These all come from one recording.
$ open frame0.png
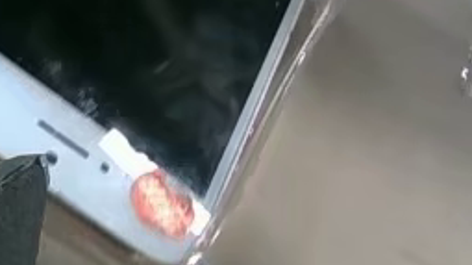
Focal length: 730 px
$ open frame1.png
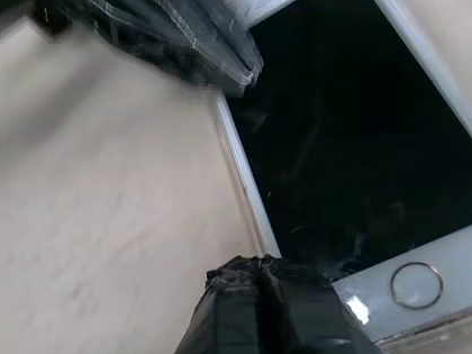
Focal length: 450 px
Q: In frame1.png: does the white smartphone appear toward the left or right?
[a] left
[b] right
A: b
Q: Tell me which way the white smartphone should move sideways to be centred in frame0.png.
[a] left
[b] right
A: b
